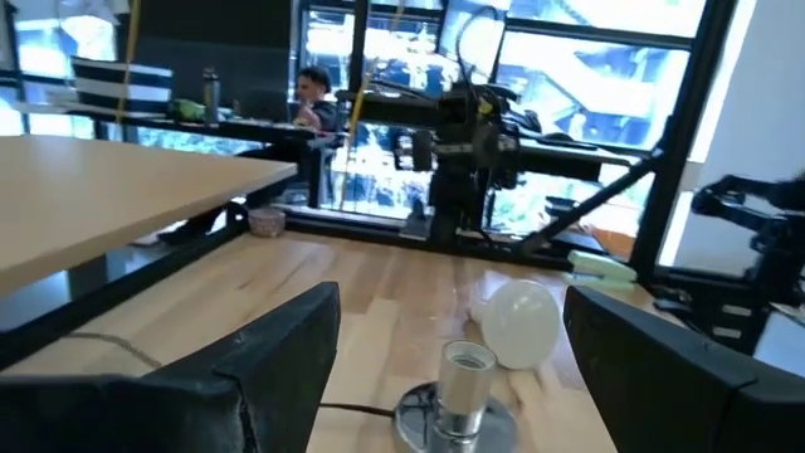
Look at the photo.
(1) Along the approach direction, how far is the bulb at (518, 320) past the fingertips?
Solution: 303 millimetres
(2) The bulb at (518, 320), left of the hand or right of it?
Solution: right
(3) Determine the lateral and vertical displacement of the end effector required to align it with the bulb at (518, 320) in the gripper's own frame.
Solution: 116 millimetres to the right / 198 millimetres down
